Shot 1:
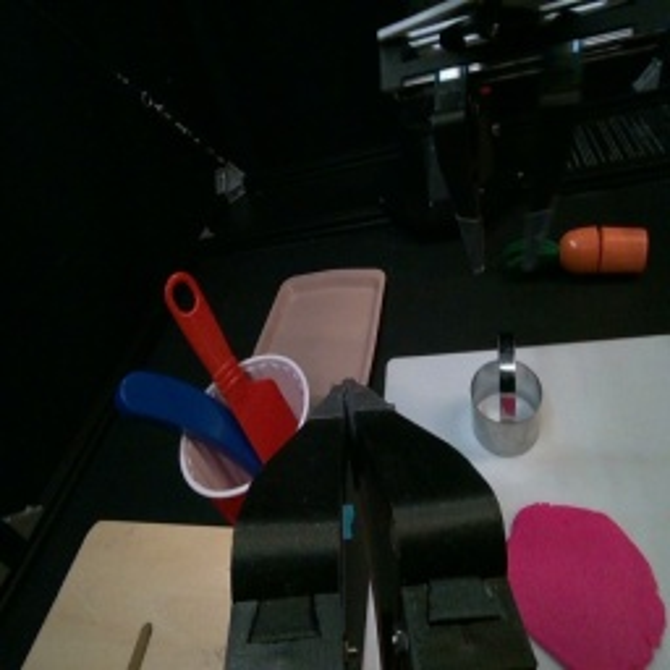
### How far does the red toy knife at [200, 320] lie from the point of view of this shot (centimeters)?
29.1

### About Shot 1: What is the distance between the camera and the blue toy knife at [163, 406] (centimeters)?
26.9

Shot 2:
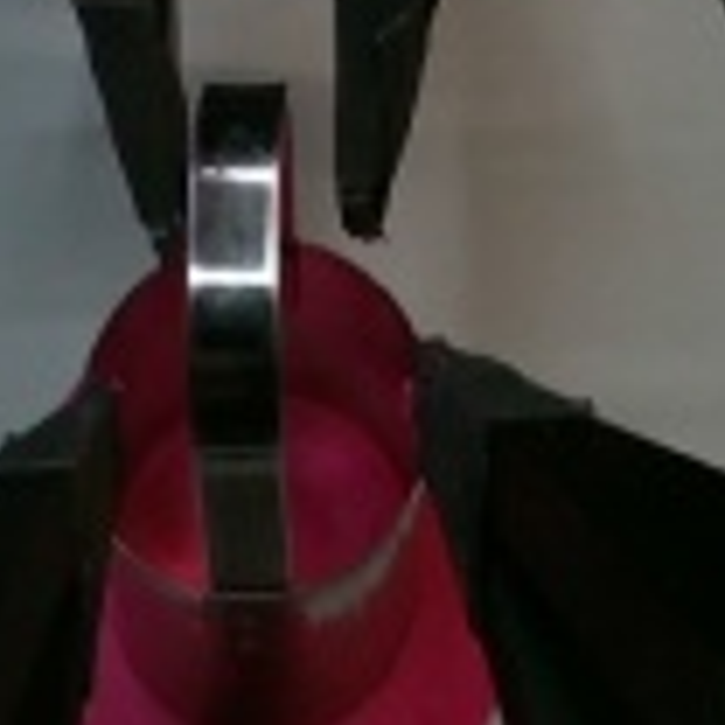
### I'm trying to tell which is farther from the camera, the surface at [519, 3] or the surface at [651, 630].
surface at [519, 3]

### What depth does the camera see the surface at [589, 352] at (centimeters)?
22.3

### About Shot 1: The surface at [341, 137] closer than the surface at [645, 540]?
No

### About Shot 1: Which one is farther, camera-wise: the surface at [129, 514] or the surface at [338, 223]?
surface at [338, 223]

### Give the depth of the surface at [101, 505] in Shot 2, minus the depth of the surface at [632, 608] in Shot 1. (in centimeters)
-11.2

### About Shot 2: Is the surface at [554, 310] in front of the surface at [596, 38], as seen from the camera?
Yes

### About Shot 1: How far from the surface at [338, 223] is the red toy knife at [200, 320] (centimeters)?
35.2

